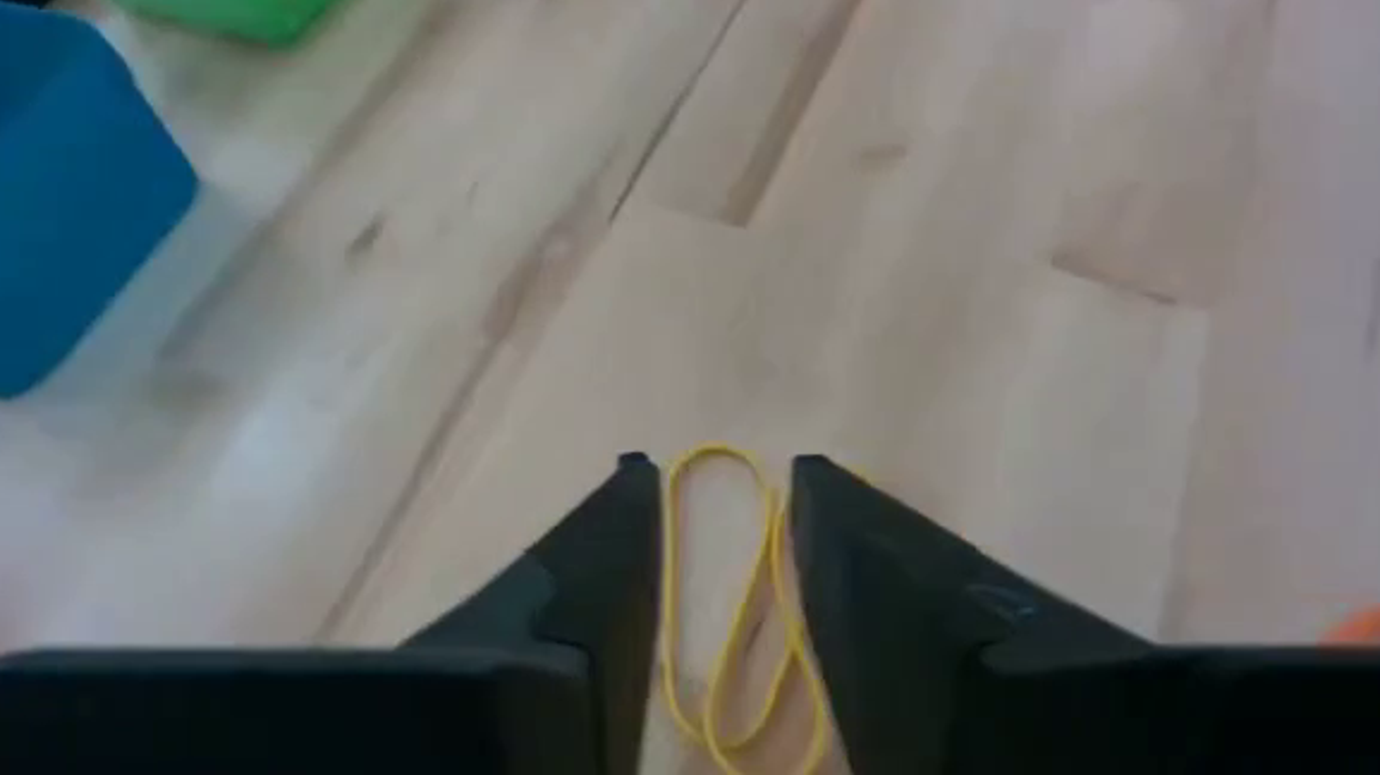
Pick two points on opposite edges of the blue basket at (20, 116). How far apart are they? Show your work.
Actual size ≈ 12.9 cm
Opposite edges: (40, 10), (40, 381)
Size in the image = 381 - 10 = 371 px
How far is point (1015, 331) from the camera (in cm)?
21.4
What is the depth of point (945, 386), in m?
0.210
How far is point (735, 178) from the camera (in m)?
0.260
